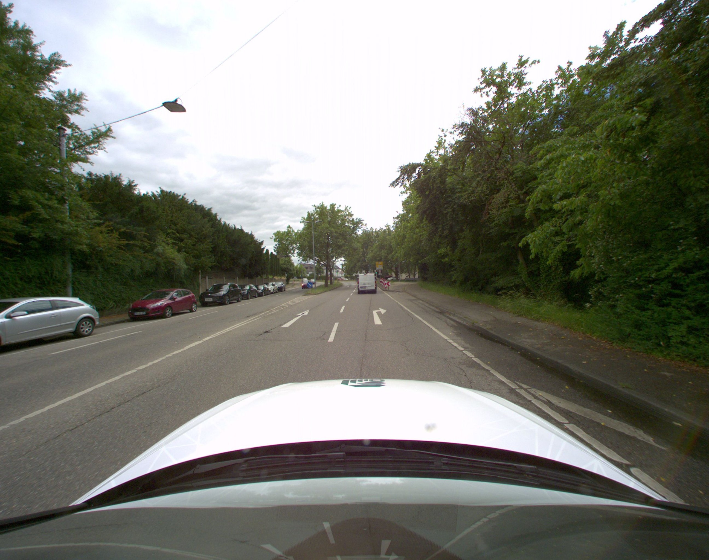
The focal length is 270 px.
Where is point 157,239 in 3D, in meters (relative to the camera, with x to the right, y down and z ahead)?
(-13.51, -2.60, 17.73)

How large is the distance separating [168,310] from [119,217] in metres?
7.85

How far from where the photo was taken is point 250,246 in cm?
3138

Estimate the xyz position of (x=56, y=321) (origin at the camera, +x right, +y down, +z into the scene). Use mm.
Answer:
(-9211, 1309, 8060)

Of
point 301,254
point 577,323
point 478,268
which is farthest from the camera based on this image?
point 301,254

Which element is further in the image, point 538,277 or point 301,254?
point 301,254

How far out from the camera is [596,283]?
644 centimetres

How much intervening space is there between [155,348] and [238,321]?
4.02m

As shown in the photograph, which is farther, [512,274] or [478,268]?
[478,268]

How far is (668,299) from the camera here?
4.77 m

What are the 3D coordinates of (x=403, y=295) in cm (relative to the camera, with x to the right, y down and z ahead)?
(383, 142, 2294)

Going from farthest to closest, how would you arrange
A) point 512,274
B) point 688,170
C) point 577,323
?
point 512,274 > point 577,323 > point 688,170

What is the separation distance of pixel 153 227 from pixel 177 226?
3858 mm

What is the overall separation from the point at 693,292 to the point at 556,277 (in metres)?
5.58

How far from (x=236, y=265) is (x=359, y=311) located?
24585 millimetres

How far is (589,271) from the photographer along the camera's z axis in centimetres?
698

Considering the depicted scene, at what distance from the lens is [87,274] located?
12.9 metres

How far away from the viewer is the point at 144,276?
53.1 ft

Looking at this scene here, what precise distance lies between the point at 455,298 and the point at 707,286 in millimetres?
11500

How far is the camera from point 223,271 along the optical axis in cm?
3045

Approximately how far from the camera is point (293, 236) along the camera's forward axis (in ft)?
129

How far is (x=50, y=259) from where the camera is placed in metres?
10.6

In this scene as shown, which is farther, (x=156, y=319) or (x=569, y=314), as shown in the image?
(x=156, y=319)
